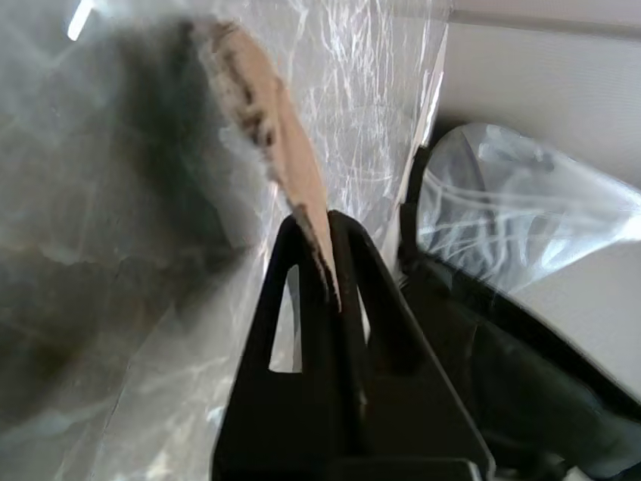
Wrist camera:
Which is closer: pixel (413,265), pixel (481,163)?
pixel (413,265)

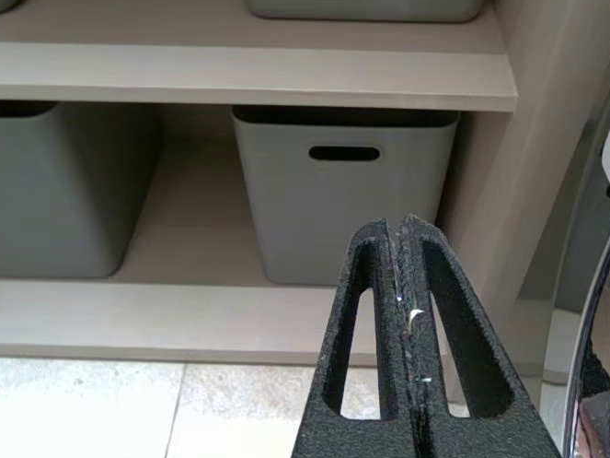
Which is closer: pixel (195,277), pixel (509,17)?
pixel (509,17)

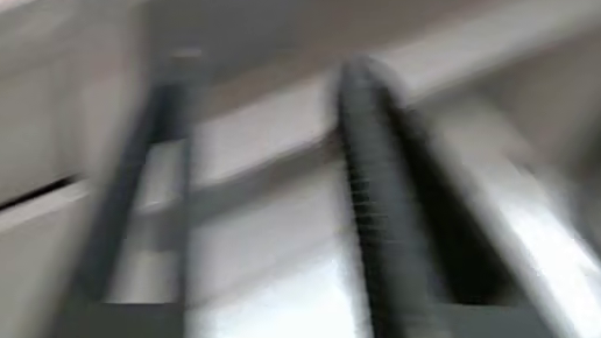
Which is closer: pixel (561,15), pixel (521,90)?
pixel (561,15)

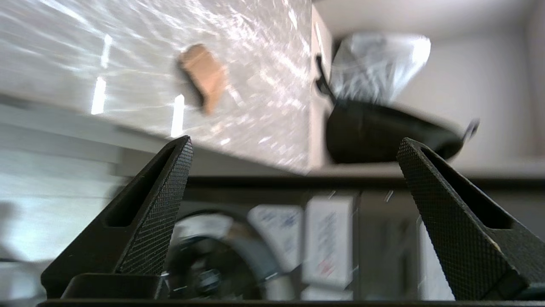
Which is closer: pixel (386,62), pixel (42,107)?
pixel (42,107)

